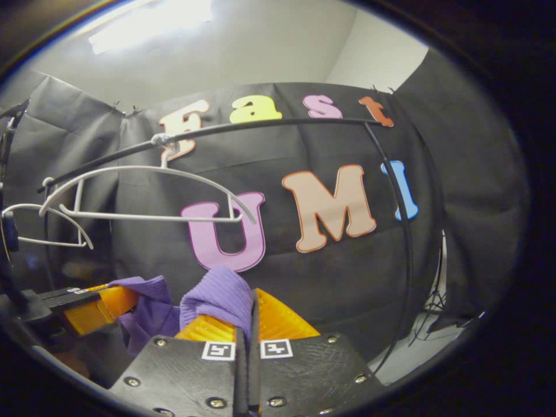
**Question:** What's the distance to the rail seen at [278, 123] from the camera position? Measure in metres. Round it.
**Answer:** ~0.33 m.

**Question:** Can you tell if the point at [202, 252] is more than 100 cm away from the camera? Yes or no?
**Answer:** No.

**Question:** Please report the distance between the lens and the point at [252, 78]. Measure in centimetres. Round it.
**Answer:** ~107 cm.

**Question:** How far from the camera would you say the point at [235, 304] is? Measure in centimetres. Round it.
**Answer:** ~10 cm.

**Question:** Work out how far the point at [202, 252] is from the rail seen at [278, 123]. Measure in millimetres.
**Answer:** ~507 mm.

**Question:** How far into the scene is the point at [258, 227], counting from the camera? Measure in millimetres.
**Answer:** ~618 mm.

